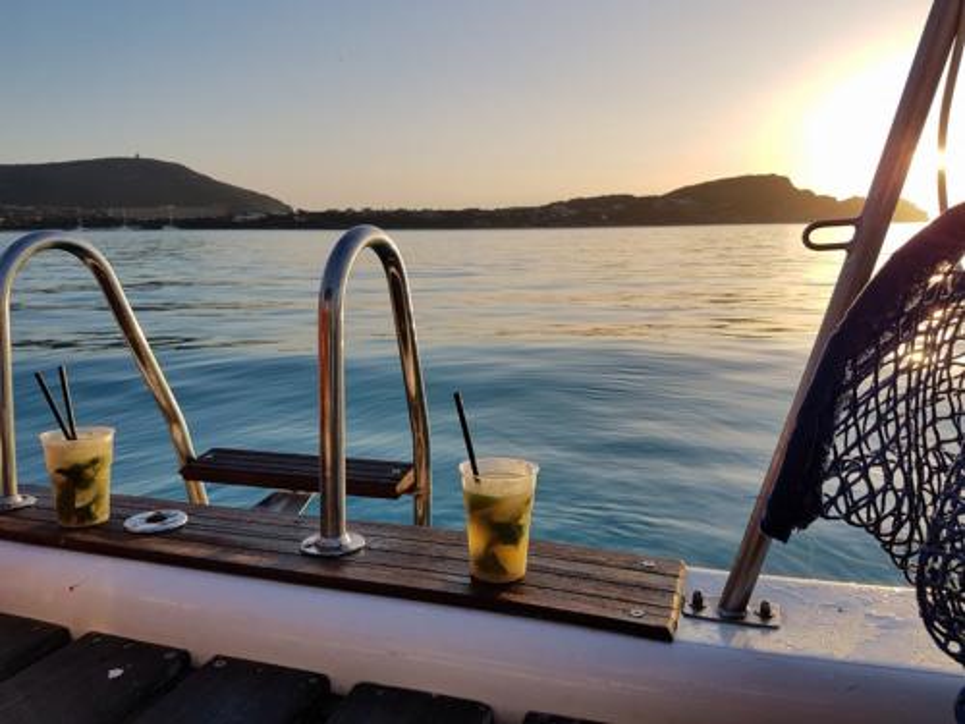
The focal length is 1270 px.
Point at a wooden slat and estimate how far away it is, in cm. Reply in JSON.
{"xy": [298, 472], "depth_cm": 151.4}
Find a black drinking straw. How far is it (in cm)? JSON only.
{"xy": [466, 433], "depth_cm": 119.0}
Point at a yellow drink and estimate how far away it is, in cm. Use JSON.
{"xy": [498, 518], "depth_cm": 115.9}
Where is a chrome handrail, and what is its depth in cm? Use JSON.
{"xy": [336, 389], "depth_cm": 122.9}
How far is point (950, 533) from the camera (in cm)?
87.1
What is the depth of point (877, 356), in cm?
89.7
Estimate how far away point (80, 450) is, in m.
1.325
